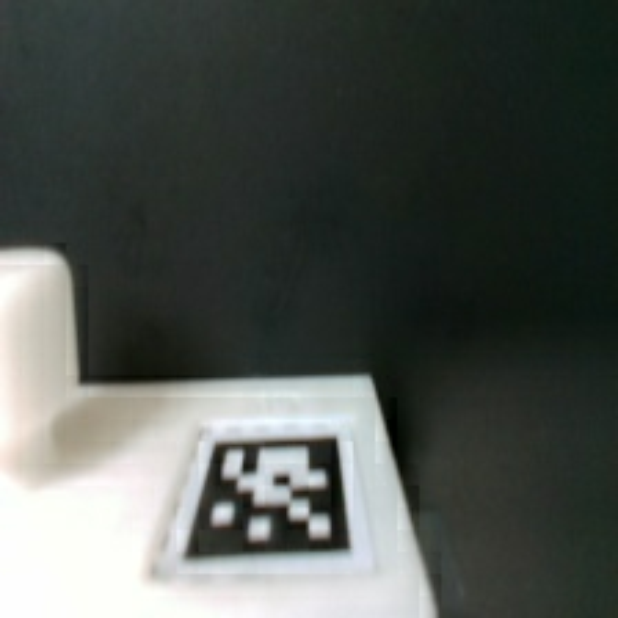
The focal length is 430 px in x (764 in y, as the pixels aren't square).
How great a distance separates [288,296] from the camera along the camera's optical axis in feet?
0.272

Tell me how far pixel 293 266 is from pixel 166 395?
27 millimetres

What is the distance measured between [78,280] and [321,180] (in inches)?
1.83

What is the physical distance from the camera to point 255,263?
0.082m

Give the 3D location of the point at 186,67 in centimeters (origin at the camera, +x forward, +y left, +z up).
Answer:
(7.6, 2.2, 2.3)

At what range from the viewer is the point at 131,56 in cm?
7.6

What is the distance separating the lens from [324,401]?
7.9cm

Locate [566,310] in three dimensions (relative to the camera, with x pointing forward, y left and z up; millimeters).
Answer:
(84, -49, -1)

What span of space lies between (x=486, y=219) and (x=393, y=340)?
0.021 m

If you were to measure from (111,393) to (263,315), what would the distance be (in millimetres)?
30

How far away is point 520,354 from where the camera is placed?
0.085m

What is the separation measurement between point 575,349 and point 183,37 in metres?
0.080

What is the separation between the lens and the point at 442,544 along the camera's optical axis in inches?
3.61

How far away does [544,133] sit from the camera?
7.9cm

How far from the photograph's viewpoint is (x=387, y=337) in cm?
8.4

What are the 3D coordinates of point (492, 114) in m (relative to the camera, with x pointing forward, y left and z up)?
(0.078, -0.032, 0.019)

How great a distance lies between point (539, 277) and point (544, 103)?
18 millimetres

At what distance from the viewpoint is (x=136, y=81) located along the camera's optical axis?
76 mm
